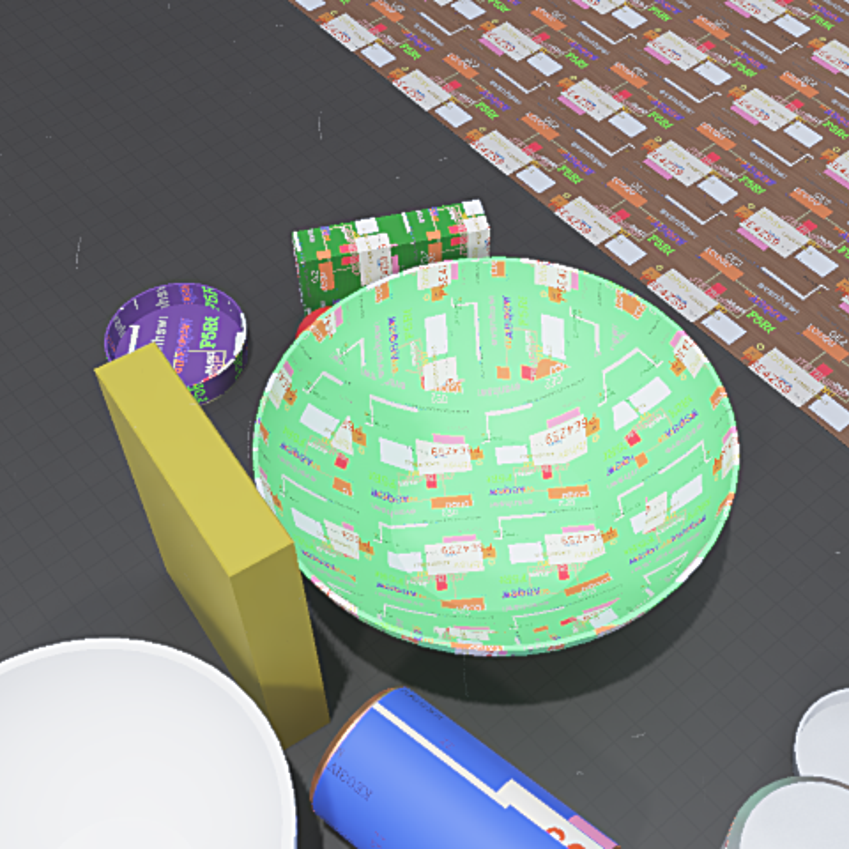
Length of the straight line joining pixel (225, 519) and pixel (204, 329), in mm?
Roughly 285 millimetres.

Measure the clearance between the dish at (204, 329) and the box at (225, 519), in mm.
Roughly 90 millimetres.

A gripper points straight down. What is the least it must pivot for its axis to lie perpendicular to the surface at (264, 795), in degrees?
Roughly 68 deg.

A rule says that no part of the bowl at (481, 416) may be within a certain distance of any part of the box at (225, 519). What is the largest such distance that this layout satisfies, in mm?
Roughly 12 millimetres.

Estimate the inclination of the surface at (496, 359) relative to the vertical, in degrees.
Roughly 42 deg.

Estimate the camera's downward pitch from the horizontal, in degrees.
Roughly 53 deg.

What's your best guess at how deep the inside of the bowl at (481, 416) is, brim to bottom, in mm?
Roughly 77 millimetres.

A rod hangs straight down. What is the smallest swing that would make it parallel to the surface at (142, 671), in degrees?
Roughly 8 deg.

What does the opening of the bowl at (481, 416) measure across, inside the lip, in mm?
Roughly 223 millimetres.

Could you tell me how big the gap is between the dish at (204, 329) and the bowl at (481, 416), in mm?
Roughly 75 millimetres.

